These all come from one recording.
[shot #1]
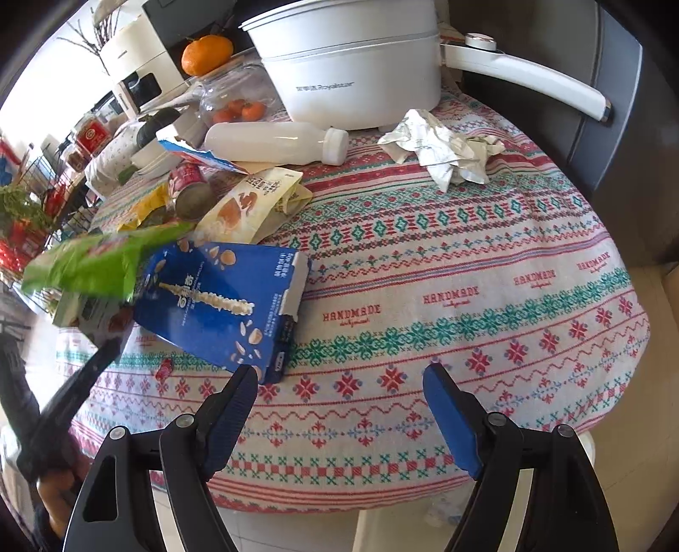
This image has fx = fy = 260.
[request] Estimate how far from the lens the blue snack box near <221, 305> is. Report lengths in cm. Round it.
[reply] 17 centimeters
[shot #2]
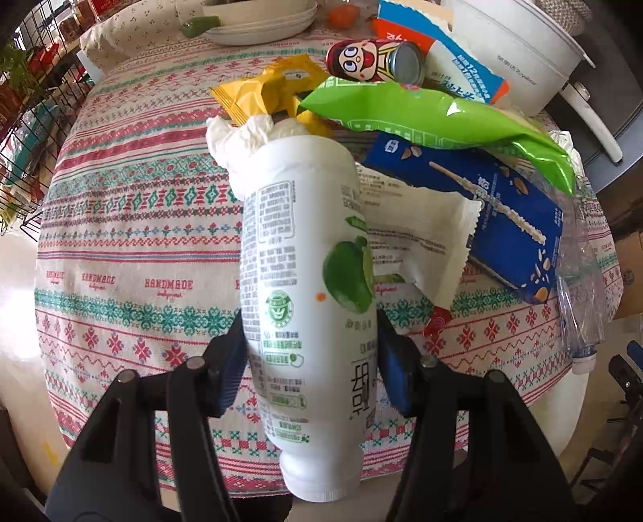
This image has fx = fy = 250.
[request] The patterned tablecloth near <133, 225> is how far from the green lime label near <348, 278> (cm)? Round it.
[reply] 17 centimeters
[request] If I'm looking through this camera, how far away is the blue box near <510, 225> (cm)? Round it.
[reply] 13 centimeters
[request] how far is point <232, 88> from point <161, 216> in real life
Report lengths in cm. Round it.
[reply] 10 centimeters
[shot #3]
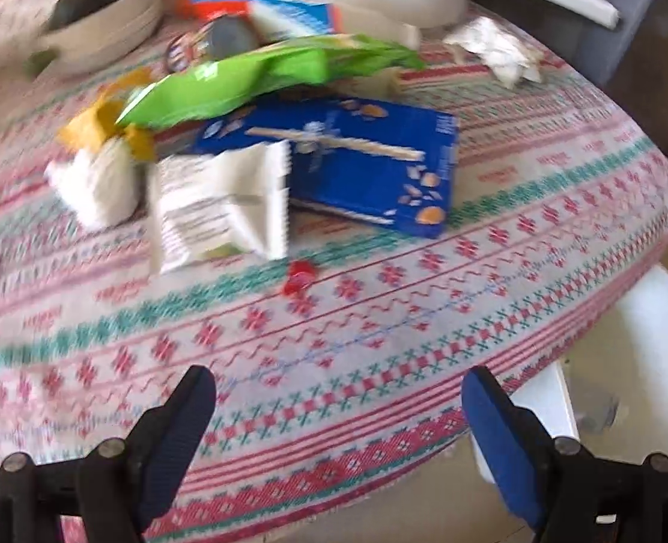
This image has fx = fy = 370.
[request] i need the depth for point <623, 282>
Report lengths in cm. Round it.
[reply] 22 centimeters
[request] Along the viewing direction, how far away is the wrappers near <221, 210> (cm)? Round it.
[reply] 20 centimeters
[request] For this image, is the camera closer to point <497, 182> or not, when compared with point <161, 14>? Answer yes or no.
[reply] yes
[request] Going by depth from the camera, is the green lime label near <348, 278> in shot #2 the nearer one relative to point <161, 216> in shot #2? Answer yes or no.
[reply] yes
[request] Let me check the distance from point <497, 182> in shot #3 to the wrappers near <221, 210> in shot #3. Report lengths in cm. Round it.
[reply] 20 centimeters
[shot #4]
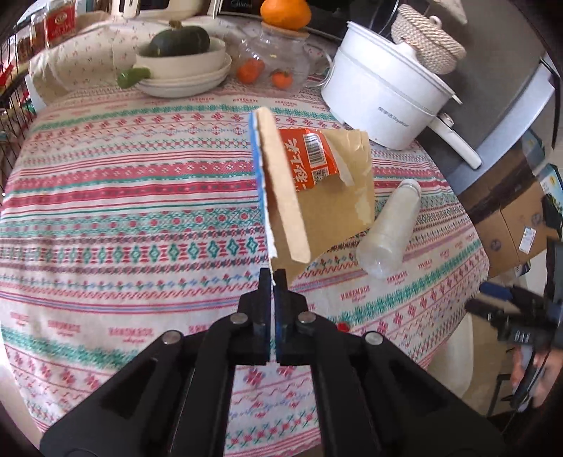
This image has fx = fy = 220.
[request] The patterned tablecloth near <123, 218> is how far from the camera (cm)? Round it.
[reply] 17 centimeters
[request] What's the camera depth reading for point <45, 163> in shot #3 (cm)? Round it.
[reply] 26 centimeters
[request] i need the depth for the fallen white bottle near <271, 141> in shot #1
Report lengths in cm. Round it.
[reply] 22 centimeters
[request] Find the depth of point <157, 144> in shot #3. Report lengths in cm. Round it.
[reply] 26 centimeters
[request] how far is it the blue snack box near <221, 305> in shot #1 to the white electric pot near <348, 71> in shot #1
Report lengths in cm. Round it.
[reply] 24 centimeters
